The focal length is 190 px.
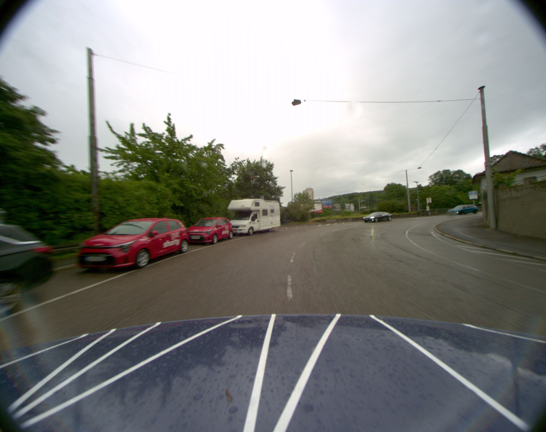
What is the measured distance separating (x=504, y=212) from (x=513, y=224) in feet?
4.88

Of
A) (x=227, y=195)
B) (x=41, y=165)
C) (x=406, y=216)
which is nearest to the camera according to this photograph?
(x=41, y=165)

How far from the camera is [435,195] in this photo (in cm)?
5492

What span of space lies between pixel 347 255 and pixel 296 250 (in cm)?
259

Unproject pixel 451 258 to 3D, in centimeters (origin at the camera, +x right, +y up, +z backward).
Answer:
(748, -170, -807)

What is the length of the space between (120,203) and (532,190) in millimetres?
21586

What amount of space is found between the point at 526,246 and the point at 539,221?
1.70 m

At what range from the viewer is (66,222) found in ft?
25.6

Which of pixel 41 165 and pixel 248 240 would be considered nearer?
pixel 41 165

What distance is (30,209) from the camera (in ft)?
22.1

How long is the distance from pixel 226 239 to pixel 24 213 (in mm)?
8769

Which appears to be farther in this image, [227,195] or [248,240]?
[227,195]

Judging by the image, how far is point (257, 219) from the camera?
1593 cm

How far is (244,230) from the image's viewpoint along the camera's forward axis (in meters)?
14.6

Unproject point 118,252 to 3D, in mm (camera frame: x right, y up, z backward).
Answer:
(-4113, -898, -5070)

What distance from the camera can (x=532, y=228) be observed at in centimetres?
1031

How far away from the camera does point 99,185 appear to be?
958cm

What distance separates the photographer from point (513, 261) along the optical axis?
24.8ft

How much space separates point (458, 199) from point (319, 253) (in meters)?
69.6

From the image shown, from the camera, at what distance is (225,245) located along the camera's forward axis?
35.3 ft

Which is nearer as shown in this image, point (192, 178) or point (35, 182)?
point (35, 182)

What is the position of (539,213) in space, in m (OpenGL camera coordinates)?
(13.79, 0.25, -9.97)

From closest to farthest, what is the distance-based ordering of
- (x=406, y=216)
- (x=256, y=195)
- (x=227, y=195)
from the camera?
1. (x=227, y=195)
2. (x=256, y=195)
3. (x=406, y=216)
